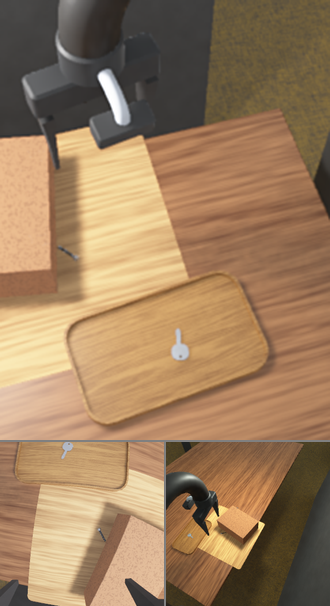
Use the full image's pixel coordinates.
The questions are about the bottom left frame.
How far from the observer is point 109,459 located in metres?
0.32

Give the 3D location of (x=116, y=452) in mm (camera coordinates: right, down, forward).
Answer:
(82, -168, 319)

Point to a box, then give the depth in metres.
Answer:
(133, 560), 0.268 metres

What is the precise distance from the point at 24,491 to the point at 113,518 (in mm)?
210

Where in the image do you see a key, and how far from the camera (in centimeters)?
(66,448), 30.7 centimeters

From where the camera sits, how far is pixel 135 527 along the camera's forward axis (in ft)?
0.86

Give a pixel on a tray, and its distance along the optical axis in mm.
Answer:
[80,465], 316 mm

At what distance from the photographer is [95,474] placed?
1.052 ft

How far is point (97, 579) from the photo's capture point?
29.6 centimetres

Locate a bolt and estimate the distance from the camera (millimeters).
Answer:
(101, 534), 332 millimeters

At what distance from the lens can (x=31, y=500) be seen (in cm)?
31.9

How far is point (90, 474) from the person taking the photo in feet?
1.05

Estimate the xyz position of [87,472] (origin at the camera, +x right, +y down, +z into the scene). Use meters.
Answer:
(0.013, -0.113, 0.319)

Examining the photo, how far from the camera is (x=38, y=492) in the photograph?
319mm

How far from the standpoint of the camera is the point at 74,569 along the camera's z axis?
0.34 m
